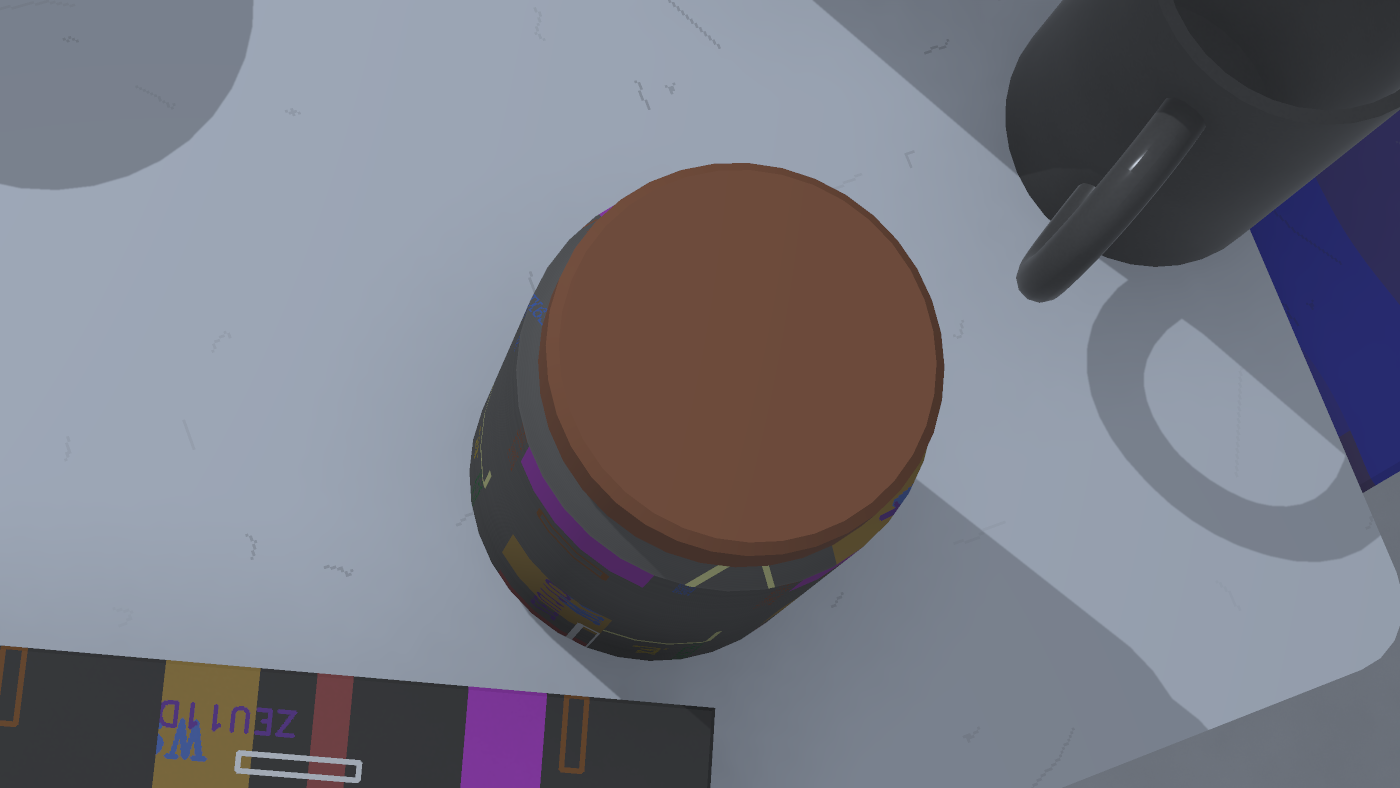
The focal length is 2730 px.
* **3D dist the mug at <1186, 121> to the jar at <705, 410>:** 4.9 inches.
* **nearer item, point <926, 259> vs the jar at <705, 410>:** The jar at <705, 410>.
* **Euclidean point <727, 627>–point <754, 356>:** 3.0 inches.
